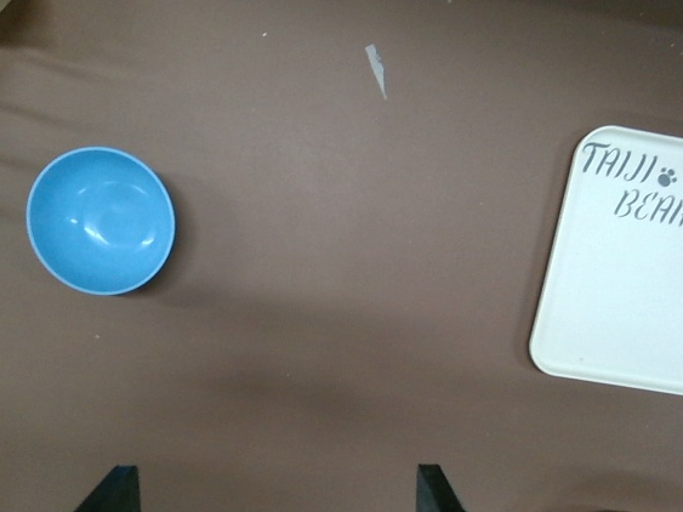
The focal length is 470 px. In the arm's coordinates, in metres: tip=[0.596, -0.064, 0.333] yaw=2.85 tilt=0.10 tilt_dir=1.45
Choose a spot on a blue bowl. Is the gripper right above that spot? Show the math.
Blue bowl: pixel (100, 220)
Spot straight below the gripper: (294, 296)
Error right in the image: about -0.191 m
Error up in the image: about 0.085 m
Image right, in the arm's axes = (cos(yaw), sin(yaw)) = (cos(2.85), sin(2.85)) = (-0.958, 0.287)
Image up, in the arm's axes = (-sin(yaw), cos(yaw)) = (-0.287, -0.958)
Move = error right * image right + error up * image up = -0.191 * (-0.958, 0.287) + 0.085 * (-0.287, -0.958) = (0.159, -0.136) m
New position = tip + move = (0.596, -0.064) + (0.159, -0.136) = (0.755, -0.200) m
Length of the move = sqrt(0.159^2 + (-0.136)^2) = 0.209 m
Lined up (within 0.02 m)? 0.209 >= 0.02, so no
